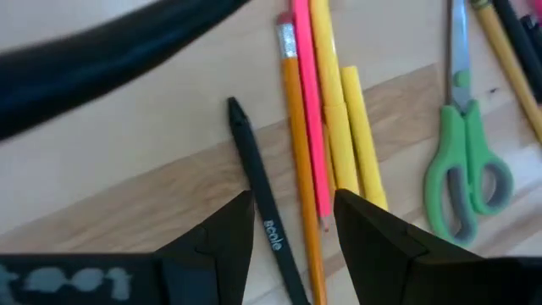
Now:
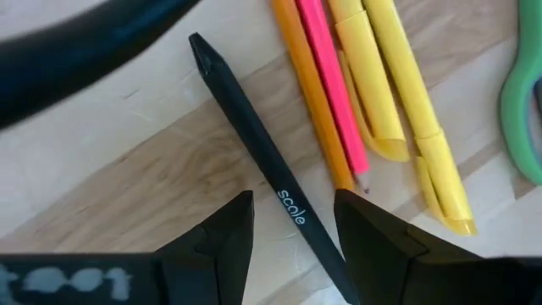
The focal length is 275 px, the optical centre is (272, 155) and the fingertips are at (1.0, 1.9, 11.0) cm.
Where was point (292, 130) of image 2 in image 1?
[280, 174]
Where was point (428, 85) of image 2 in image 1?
[378, 159]
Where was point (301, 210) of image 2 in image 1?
[280, 238]
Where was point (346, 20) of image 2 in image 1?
[332, 107]
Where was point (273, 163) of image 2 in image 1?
[265, 194]
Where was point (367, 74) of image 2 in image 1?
[340, 142]
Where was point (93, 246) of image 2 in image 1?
[98, 244]
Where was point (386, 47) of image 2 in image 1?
[355, 128]
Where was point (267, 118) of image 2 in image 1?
[264, 162]
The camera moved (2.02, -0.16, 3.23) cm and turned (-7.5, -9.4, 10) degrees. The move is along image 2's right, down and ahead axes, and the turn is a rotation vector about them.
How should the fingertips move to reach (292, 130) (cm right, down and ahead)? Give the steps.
In image 1: (280, 174)
Lens distortion: small
Corrected for the turn = (280, 174) rotated by (7.5, 9.4, -10) degrees = (326, 132)
Parallax in x = 326 - 292 = 34 px
Pixels from centre = 326 - 272 = 54 px
Depth = (focal length · move right - pixels from centre · move ahead) / parallax = (275 · 2.02 - 54 · 3.23) / 34 = (555.5 - 174.42) / 34 = 381.08 / 34 = 11.2 cm
Right of the camera = (x - centre x) · depth / focal length = (292 - 272) · 11.2 / 275 = 0.8 cm
Down from the camera = (y - centre y) · depth / focal length = (130 - 155) · 11.2 / 275 = -1.0 cm
Offset = (right, down, depth) - fingertips = (0.8, -1.0, 11.2) - (1.0, 1.9, 11.0) = (-0.2, -2.9, 0.2) cm
Would the fingertips close on that exact spot? no
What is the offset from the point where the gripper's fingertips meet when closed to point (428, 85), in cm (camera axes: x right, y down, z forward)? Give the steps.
In image 1: (378, 159)
Lens distortion: small
Corrected for the turn = (378, 159) rotated by (7.5, 9.4, -10) degrees = (431, 97)
Parallax in y = 97 - 85 = 12 px
Pixels from centre = 97 - 155 = -58 px
Depth = (focal length · move down - pixels from centre · move ahead) / parallax = (275 · (-0.16) - (-58) · 3.23) / 12 = (-44 - (-187.34)) / 12 = 143.34 / 12 = 11.9 cm
Right of the camera = (x - centre x) · depth / focal length = (428 - 272) · 11.9 / 275 = 6.8 cm
Down from the camera = (y - centre y) · depth / focal length = (85 - 155) · 11.9 / 275 = -3.0 cm
Offset = (right, down, depth) - fingertips = (6.8, -3.0, 11.9) - (1.0, 1.9, 11.0) = (5.8, -4.9, 0.9) cm
Would the fingertips close on that exact spot? no
